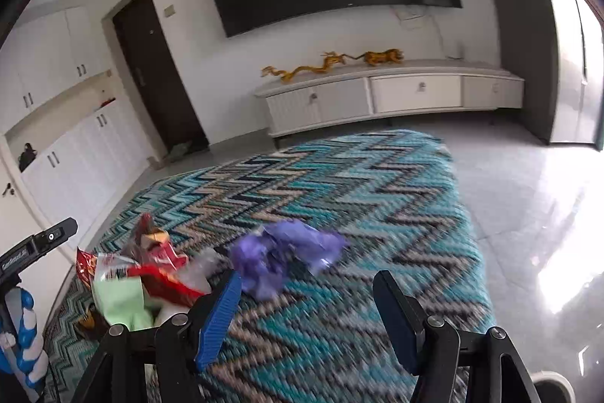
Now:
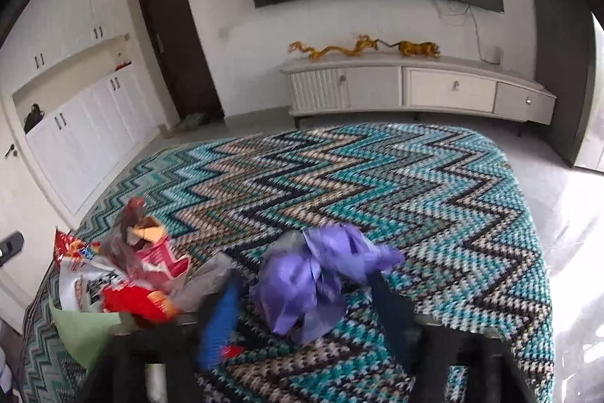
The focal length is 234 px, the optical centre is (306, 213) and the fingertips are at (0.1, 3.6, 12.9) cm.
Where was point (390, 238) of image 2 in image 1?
[325, 223]
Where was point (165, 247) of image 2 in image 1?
[169, 247]
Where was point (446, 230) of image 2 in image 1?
[370, 212]
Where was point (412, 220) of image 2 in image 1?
[343, 208]
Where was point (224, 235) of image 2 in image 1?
[211, 238]
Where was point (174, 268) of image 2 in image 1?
[176, 262]
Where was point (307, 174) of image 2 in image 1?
[268, 187]
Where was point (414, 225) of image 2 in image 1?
[345, 211]
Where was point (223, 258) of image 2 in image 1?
[210, 249]
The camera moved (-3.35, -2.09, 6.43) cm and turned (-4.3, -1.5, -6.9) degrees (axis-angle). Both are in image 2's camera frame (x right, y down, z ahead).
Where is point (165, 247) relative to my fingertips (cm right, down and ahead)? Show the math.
Match in image 1: (169, 247)
Lens distortion: large, but it mostly cancels out here
With the camera's turn undone = (169, 247) rotated by (4.3, 1.5, 6.9) degrees = (176, 213)
Shift in y = 213 - 247 = -34 px
Pixels from centre = 213 - 213 = 0 px
Depth = (focal length × move down - pixels from centre × move ahead) / shift = (234 × (-2.09) - 0 × 6.43) / (-34) = (-489.06 - 0) / (-34) = -489.06 / (-34) = 14.4 cm
Right of the camera ≈ -10.0 cm
Down from the camera ≈ 2.5 cm
From the fingertips = (right, down, depth) - fingertips = (-10.0, 2.5, 14.4) - (0.1, 3.6, 12.9) = (-10.1, -1.1, 1.5) cm
Between the fingers? no
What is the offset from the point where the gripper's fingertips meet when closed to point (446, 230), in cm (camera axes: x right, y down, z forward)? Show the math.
Match in image 1: (370, 212)
Lens distortion: too large to triangulate
Estimated depth ≈ 14.2 cm
Right of the camera ≈ 9.7 cm
Down from the camera ≈ 1.2 cm
From the fingertips = (right, down, depth) - fingertips = (9.7, 1.2, 14.2) - (0.1, 3.6, 12.9) = (9.6, -2.4, 1.3) cm
Between the fingers? no
